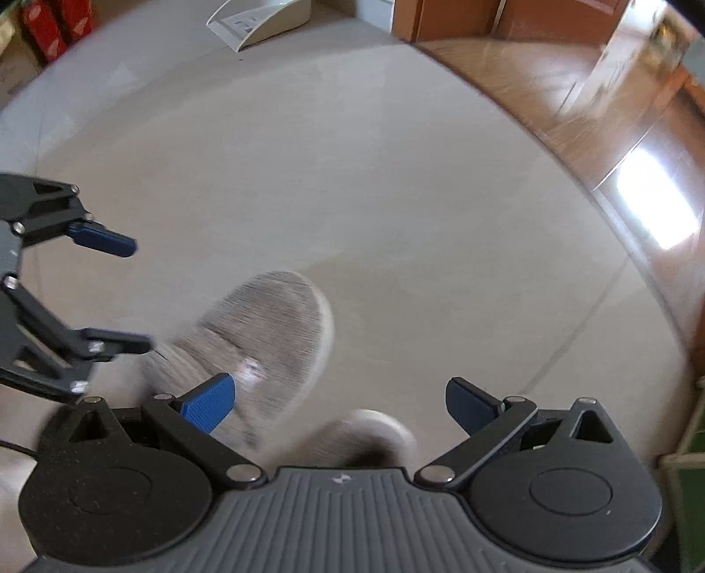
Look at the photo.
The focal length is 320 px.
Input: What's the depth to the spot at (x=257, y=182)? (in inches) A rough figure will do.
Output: Approx. 15 in
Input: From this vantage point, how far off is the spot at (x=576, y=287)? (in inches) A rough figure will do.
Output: Approx. 14 in
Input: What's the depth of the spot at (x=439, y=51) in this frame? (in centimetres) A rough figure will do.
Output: Approx. 47 cm
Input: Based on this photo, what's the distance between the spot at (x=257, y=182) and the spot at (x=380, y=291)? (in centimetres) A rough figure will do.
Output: Approx. 19 cm
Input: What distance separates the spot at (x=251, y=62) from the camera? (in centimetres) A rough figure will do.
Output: Approx. 45 cm
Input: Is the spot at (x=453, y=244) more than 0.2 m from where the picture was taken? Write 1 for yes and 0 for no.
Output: 1
